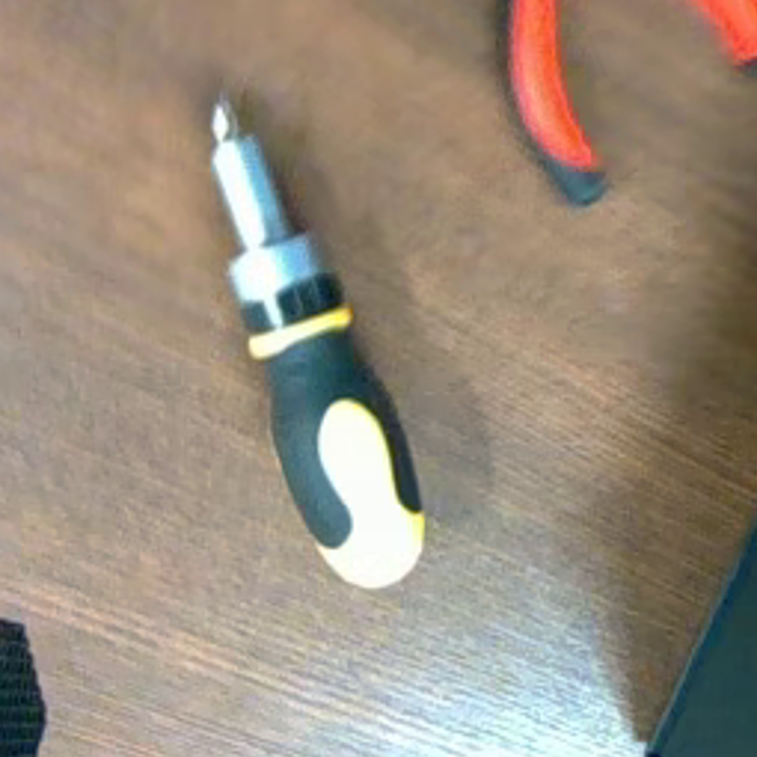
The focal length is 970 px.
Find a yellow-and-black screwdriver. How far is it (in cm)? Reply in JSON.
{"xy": [333, 417], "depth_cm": 22.0}
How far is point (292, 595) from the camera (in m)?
0.254
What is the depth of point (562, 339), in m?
0.263
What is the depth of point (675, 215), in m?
0.266
